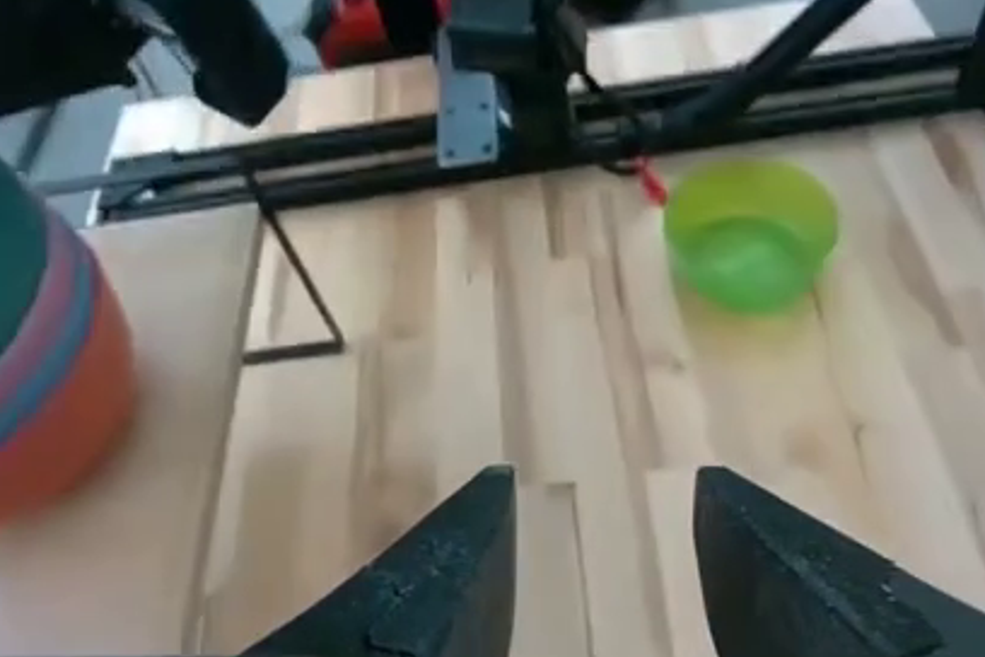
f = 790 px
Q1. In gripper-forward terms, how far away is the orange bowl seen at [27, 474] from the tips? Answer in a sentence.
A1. The orange bowl seen at [27, 474] lies ahead of the gripper tips, along the gripper axis, by 19.0 centimeters.

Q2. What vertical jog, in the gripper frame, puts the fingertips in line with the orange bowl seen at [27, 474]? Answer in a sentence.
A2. In gripper coordinates, the vertical correction needed to align with the orange bowl seen at [27, 474] is 9.8 centimeters down.

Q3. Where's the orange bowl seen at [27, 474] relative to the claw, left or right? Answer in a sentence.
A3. Horizontally, the orange bowl seen at [27, 474] is offset from the gripper to the left.

